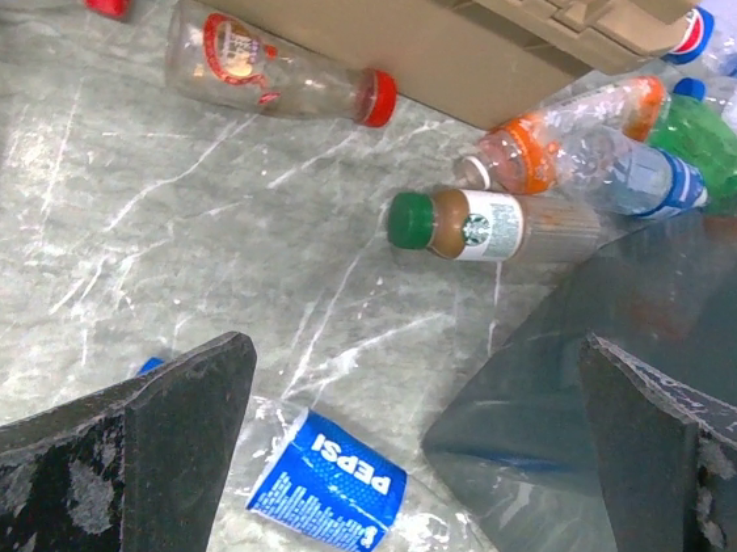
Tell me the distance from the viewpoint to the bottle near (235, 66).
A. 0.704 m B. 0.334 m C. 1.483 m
B
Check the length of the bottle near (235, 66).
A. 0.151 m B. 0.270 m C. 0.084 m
A
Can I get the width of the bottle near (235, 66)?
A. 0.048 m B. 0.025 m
A
